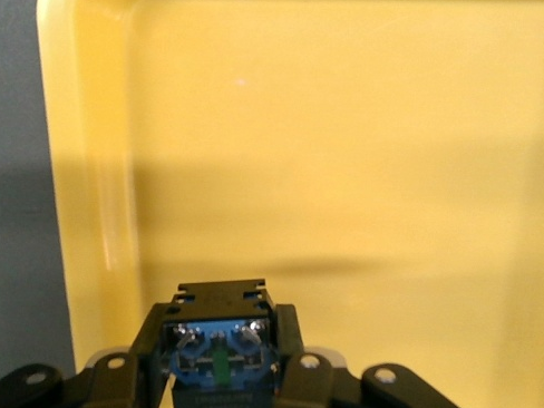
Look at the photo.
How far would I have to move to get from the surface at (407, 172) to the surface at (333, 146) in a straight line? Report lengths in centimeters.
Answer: It's about 3.7 centimeters.
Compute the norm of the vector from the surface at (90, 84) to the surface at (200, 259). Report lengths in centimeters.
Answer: approx 9.8 centimeters
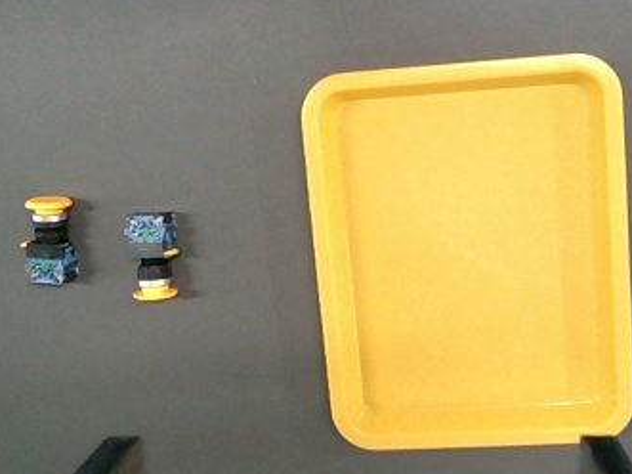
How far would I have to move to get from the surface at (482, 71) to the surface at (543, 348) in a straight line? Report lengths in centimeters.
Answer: It's about 25.2 centimeters.
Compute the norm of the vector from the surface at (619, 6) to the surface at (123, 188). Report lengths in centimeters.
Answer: approx 47.0 centimeters
